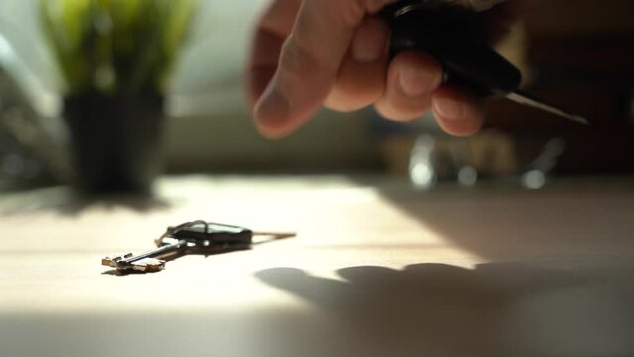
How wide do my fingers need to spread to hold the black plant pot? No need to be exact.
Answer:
8 centimetres
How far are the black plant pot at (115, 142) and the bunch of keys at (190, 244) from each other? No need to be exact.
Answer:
43 centimetres
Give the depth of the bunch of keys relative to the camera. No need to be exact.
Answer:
77 centimetres
